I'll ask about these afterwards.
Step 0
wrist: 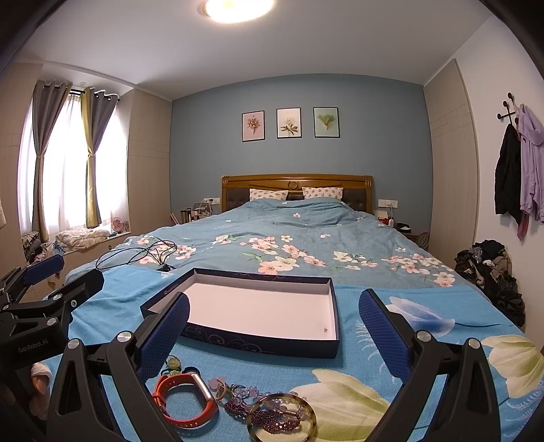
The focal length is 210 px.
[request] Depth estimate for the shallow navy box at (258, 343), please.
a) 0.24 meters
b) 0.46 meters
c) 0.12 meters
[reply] a
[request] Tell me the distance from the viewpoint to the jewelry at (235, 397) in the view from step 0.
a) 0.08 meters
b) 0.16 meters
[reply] b
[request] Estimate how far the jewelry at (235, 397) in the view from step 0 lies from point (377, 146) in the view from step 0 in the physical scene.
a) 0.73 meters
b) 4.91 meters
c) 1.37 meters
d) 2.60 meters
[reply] d
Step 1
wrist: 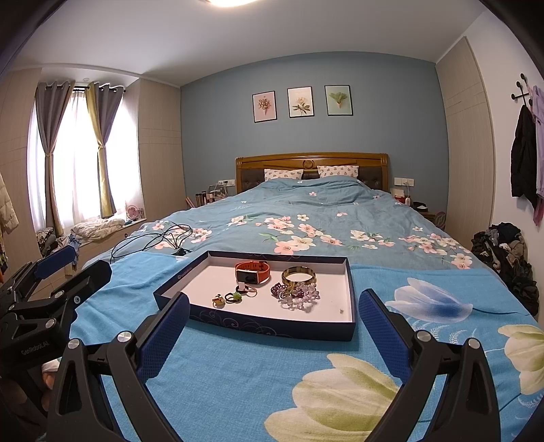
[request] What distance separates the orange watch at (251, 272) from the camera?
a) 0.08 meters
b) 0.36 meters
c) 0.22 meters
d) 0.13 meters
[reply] b
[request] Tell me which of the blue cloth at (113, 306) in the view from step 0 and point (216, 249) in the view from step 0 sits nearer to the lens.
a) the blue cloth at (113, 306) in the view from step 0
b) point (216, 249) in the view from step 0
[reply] a
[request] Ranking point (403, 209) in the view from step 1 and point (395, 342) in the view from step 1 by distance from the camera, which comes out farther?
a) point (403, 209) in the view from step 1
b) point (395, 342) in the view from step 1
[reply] a
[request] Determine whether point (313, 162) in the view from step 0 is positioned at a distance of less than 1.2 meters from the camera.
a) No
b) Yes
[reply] a
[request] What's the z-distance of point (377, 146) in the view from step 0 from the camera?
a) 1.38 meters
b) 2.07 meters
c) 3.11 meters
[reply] b
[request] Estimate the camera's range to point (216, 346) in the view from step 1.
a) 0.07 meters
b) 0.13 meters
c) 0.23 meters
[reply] c
